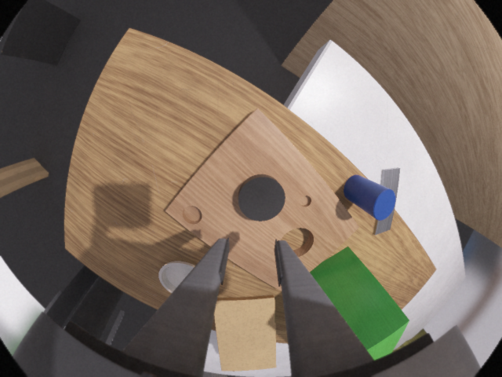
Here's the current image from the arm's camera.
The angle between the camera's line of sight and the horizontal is 72 deg.
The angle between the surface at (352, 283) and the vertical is 0 deg.
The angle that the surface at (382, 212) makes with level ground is 0 deg.
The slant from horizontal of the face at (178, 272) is 0 deg.
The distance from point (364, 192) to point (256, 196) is 8 cm.
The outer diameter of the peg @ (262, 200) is 3 cm.
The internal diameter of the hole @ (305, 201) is 1 cm.
